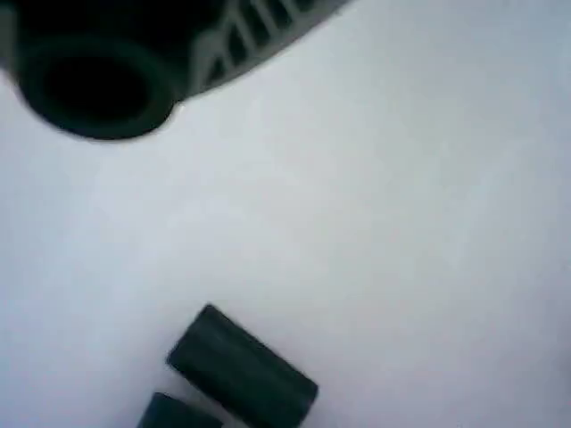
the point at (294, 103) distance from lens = 9.6 in
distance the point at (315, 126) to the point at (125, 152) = 4.5 in
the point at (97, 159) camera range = 9.6 in
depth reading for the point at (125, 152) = 9.6 in
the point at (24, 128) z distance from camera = 9.3 in
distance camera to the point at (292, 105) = 9.6 in
